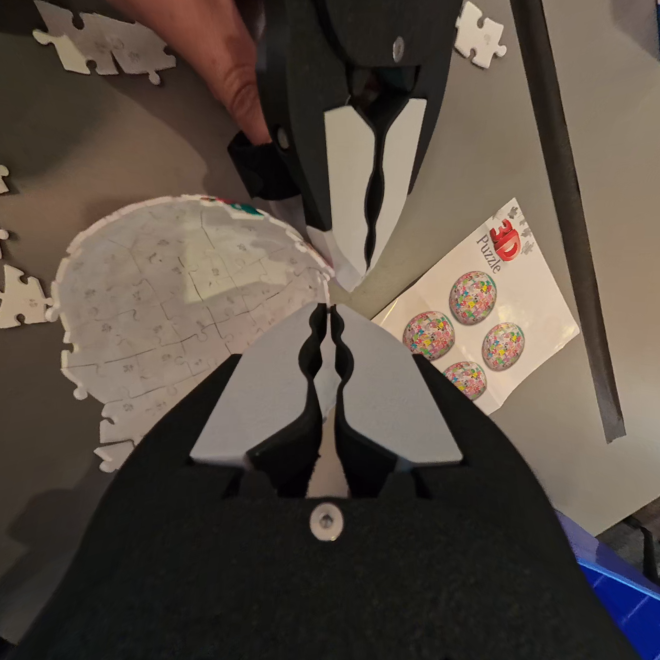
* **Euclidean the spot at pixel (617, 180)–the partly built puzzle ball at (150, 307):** 0.365 m
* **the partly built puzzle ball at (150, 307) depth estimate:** 0.153 m
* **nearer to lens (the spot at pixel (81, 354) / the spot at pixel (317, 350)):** The spot at pixel (317, 350)
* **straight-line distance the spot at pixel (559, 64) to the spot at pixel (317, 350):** 0.277 m
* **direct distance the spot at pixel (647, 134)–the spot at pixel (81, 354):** 0.421 m
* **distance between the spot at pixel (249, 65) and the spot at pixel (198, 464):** 0.132 m
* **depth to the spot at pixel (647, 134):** 0.225 m
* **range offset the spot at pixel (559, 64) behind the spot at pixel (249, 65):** 0.098 m
